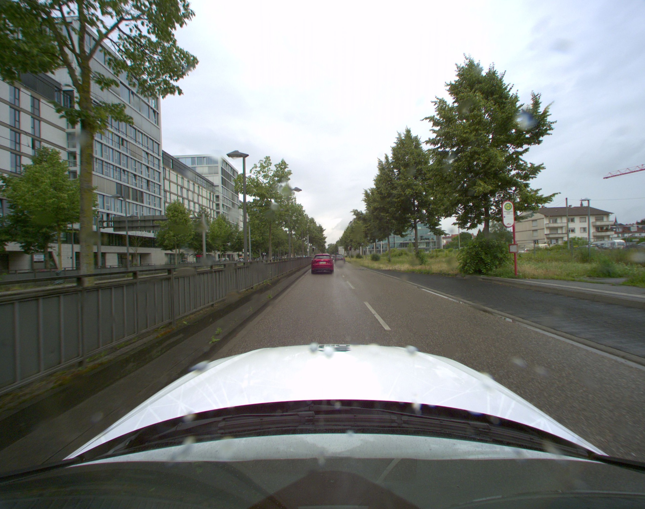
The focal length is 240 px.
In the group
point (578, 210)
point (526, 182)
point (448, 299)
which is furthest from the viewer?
point (578, 210)

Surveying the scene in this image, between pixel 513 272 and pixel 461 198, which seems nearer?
pixel 513 272

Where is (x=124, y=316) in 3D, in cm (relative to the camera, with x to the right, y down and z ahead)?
(-251, 78, 300)

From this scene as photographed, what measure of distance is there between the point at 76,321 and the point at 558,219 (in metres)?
90.3

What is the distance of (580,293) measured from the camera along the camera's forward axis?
22.7 ft

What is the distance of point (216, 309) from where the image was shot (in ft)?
17.5

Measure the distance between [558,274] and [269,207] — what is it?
1374 centimetres

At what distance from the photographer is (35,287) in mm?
12059

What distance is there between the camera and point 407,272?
1792 cm

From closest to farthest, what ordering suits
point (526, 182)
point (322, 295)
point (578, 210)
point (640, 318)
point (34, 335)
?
point (34, 335)
point (640, 318)
point (322, 295)
point (526, 182)
point (578, 210)

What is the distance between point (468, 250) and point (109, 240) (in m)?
57.9

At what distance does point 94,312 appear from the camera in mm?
2618

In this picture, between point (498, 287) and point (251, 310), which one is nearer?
point (251, 310)

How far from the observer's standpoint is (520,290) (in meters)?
8.49

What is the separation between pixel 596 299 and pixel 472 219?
30.2ft

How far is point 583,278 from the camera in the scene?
9.44 metres

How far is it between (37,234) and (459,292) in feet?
113

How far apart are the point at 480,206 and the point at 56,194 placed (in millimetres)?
21495

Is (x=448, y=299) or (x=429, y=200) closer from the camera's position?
(x=448, y=299)

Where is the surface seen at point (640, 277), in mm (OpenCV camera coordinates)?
(10492, 812, 8072)

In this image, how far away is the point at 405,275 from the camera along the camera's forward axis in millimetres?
15531

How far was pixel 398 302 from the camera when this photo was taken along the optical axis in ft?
24.7

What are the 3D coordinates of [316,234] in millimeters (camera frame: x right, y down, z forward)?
(-2105, -3766, 50736)
